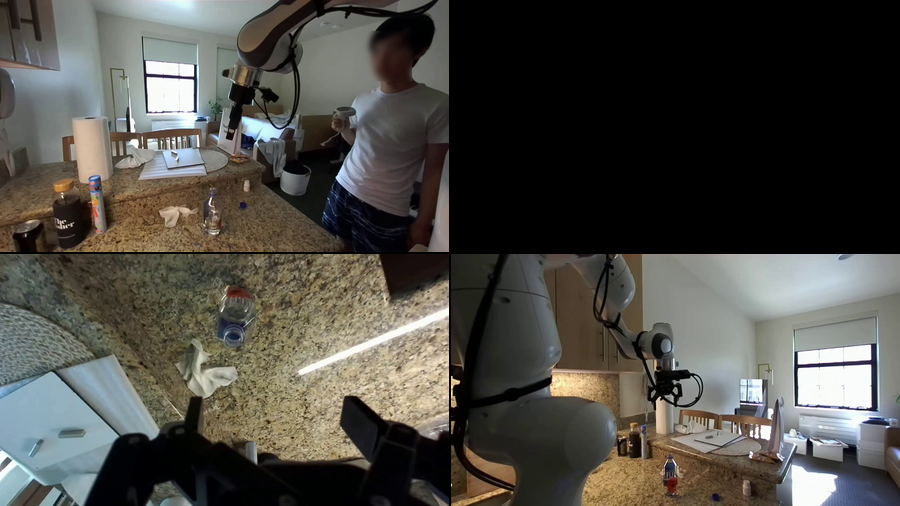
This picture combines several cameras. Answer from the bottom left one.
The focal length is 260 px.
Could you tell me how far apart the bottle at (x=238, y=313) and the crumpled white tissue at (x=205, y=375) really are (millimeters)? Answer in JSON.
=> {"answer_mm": 207}
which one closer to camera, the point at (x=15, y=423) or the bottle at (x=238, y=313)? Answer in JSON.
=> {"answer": "bottle at (x=238, y=313)"}
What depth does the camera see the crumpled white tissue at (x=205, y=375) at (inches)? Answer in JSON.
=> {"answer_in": 23.8}
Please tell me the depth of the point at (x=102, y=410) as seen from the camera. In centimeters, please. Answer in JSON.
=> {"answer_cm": 52.3}
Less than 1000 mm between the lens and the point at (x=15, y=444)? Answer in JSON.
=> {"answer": true}
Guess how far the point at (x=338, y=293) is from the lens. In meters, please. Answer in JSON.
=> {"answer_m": 0.503}
